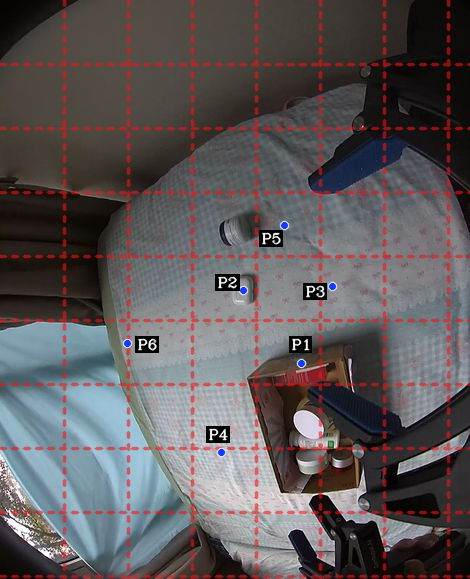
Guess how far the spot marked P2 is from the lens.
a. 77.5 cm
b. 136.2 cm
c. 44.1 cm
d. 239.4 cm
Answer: c
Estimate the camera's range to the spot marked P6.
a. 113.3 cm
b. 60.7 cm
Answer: b
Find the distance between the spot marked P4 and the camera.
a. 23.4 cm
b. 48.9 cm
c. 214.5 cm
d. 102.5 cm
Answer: b
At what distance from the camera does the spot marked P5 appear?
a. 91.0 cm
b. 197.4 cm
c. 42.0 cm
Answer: c
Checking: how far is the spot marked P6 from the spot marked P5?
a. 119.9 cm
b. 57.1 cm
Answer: b
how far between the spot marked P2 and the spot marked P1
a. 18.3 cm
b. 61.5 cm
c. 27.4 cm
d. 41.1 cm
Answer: a
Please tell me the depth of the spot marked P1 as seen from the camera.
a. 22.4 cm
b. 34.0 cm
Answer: b
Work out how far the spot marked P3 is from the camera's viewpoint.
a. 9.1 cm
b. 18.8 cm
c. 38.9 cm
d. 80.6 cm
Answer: c
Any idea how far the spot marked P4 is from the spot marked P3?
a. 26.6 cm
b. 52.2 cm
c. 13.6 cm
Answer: b
